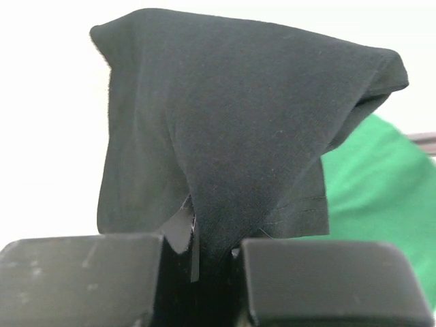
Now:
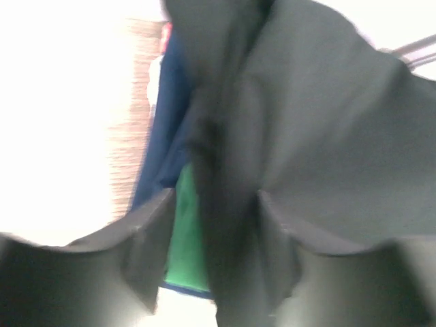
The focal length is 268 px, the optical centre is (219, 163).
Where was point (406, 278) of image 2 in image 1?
on the gripper
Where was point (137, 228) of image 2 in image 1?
on the gripper
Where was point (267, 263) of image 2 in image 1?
on the gripper
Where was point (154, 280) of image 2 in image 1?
on the gripper
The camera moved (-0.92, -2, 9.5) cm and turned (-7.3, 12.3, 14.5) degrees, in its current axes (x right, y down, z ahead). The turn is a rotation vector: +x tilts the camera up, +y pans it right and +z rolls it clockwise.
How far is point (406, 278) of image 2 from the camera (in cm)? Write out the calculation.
In image 1: it moves with the camera, so can't triangulate
Depth by eye ≈ 3.5 cm
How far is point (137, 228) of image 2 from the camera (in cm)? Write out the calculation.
In image 1: it moves with the camera, so can't triangulate
Depth by eye ≈ 8.8 cm
